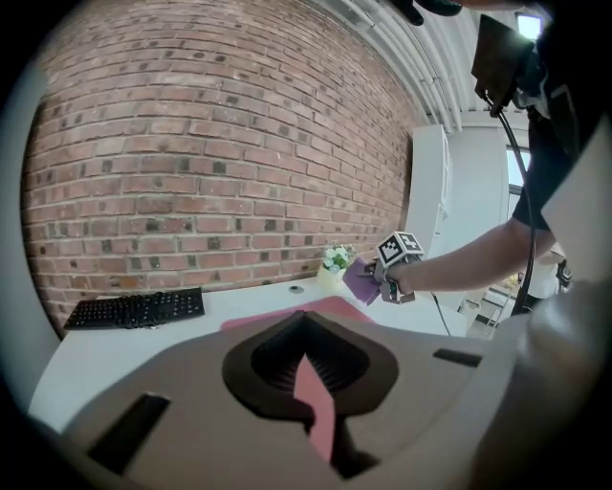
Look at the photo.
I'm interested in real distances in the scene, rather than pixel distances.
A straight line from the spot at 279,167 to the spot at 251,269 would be 38.4 centimeters long.
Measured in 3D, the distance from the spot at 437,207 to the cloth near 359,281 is 101.5 centimeters.
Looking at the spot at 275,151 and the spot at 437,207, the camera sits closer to the spot at 275,151.
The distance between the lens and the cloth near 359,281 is 42.7 centimeters.
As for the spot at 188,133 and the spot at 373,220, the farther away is the spot at 373,220.
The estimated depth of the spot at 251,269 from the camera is 50.8 centimeters.
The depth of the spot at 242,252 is 47.6 centimeters.
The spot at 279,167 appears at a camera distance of 47.3 centimeters.
